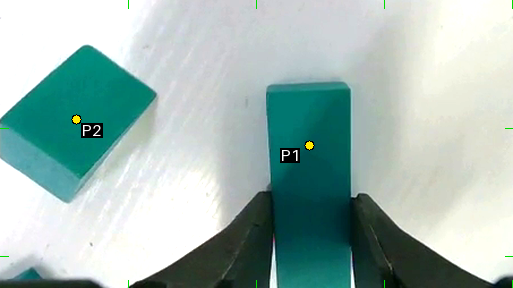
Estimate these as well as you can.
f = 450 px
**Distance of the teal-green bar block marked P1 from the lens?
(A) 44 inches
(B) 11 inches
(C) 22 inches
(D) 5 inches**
(D) 5 inches

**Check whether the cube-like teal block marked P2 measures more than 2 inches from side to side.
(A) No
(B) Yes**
(A) No

